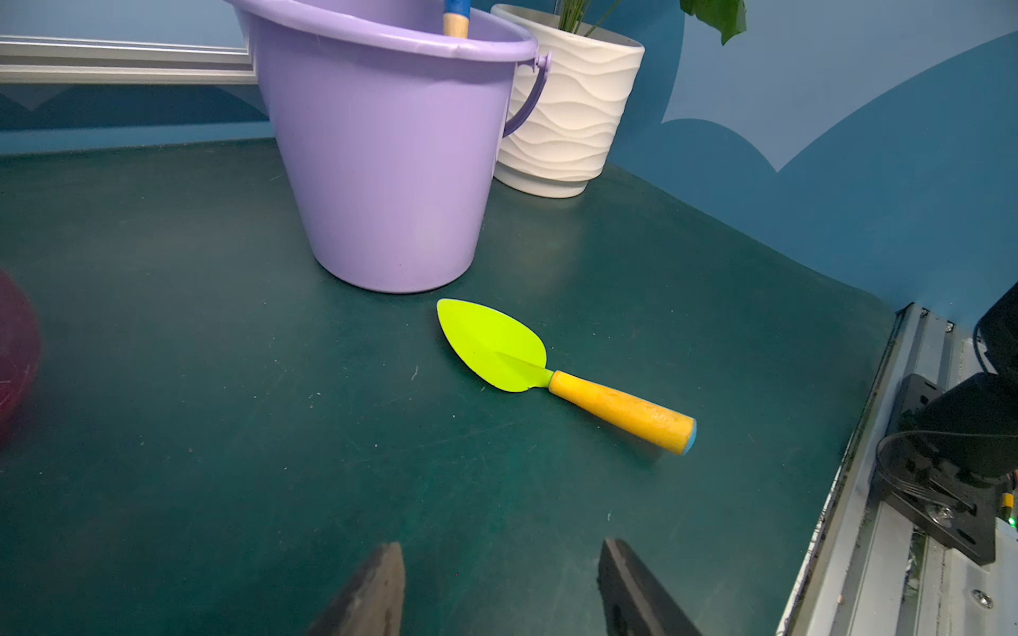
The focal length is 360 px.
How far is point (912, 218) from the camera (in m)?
0.444
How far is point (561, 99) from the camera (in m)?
0.418
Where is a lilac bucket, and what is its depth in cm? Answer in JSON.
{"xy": [387, 98], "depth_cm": 20.1}
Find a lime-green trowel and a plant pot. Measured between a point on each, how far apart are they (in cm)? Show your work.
Lime-green trowel: pixel (493, 341), depth ≈ 27.6 cm
Plant pot: pixel (553, 155), depth ≈ 46.1 cm
Difference across the image ≈ 23.5 cm
Depth difference = 46.1 - 27.6 = 18.5 cm
Straight-line distance = √(difference across the image² + depth difference²) = √(23.5² + 18.5²) = 29.9 cm
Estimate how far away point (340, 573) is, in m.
0.171
